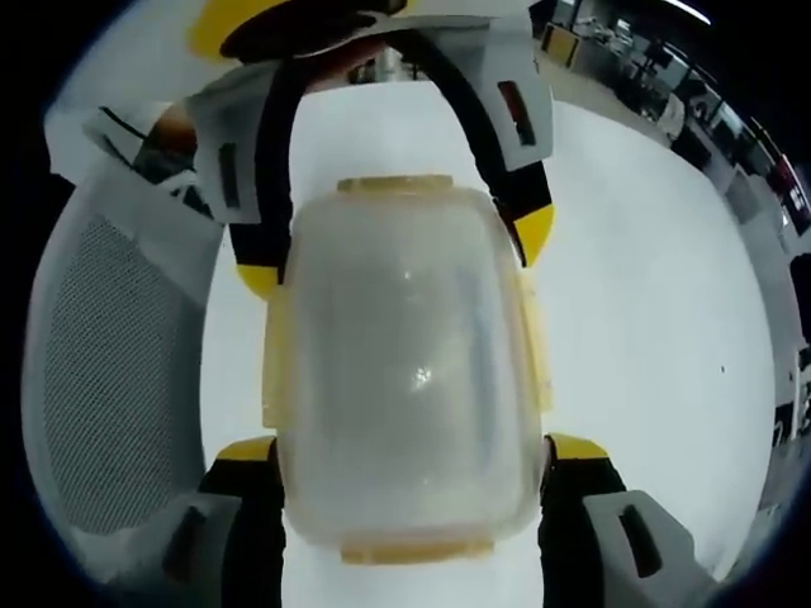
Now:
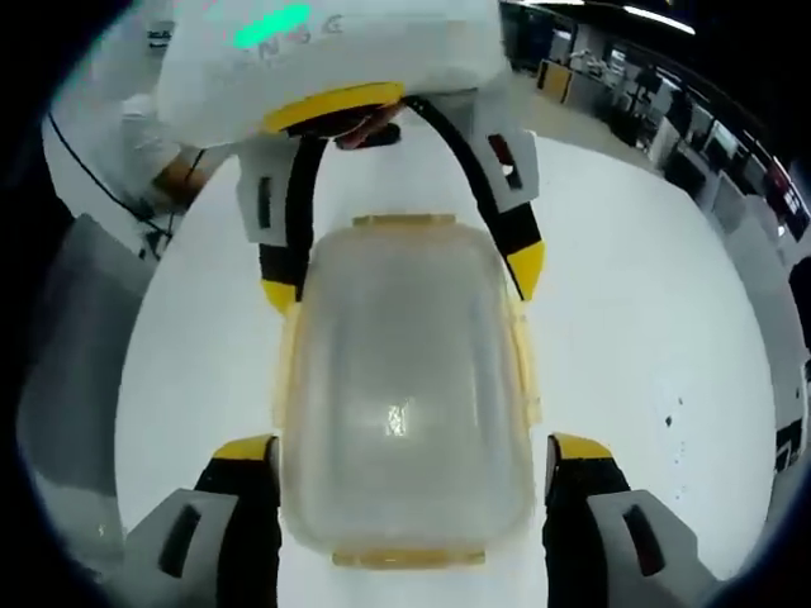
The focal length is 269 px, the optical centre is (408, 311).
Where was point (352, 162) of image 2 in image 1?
hidden
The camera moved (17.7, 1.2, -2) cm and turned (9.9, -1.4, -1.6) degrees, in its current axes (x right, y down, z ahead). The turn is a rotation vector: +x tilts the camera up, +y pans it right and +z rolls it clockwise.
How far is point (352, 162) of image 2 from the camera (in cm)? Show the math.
In image 1: hidden, so can't triangulate
Depth by eye ≈ 31.8 cm
